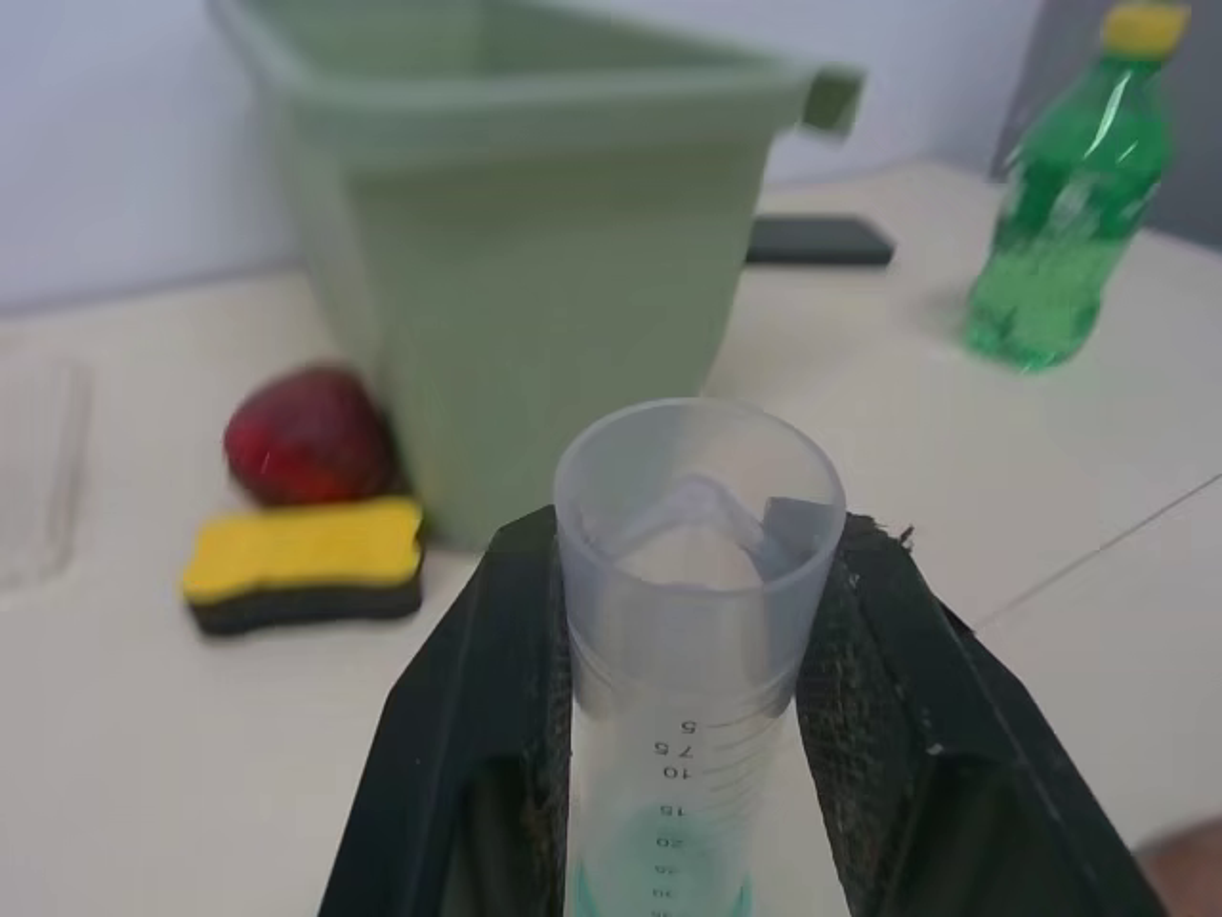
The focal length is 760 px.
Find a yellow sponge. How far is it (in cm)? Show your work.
Location: (304, 560)
Edge pixels: (184, 578), (423, 554)
Span in the image = sqrt((423 - 184)**2 + (578 - 554)**2) = 240 px
True span ~ 7.1 cm
Depth = focal length * true span / span in the image = 760 * 7.1 / 240 = 22.5 cm
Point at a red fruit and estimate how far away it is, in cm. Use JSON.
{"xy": [308, 430], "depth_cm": 24.6}
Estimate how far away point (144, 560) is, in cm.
25.4
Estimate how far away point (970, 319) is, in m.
0.39
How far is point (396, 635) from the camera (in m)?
0.23
